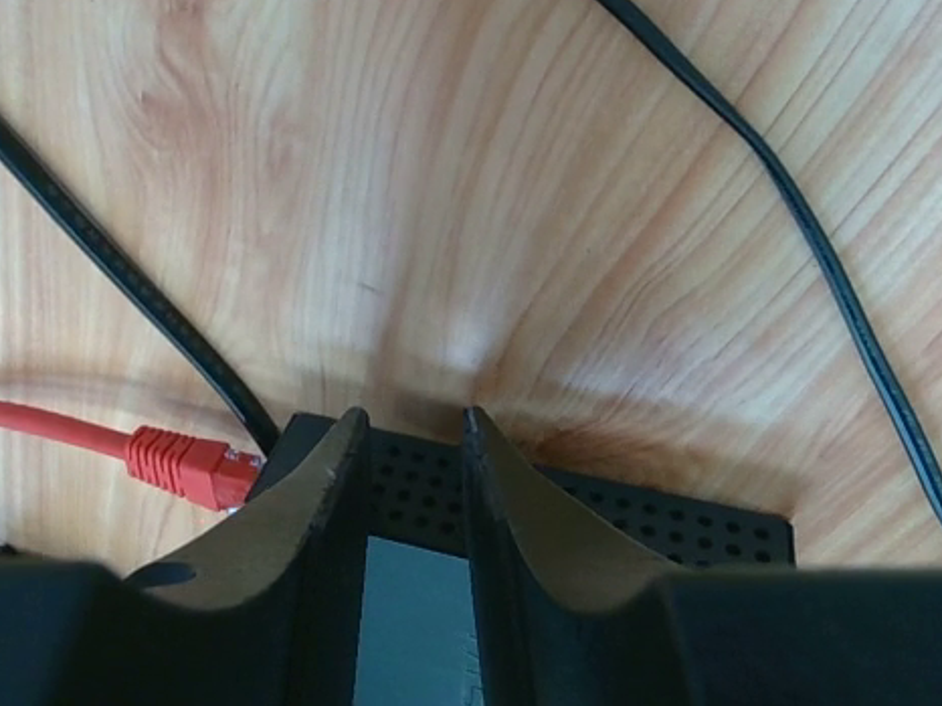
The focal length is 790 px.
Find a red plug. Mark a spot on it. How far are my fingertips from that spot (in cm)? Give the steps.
Where the fingertips would meet: at (415, 429), depth: about 14.9 cm
Red plug: at (213, 476), depth: about 16.4 cm
Ahead = object depth - fingertip depth = 16.4 - 14.9 = 1.5 cm
Right of the fingertips: about -4.3 cm
Down from the fingertips: about 1.2 cm
Distance = sqrt(ahead^2 + right^2 + down^2) = sqrt(1.5^2 + (-4.3)^2 + 1.2^2) = 4.7 cm
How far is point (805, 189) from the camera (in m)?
0.11
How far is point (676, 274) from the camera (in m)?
0.12
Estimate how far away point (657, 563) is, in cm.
7.8
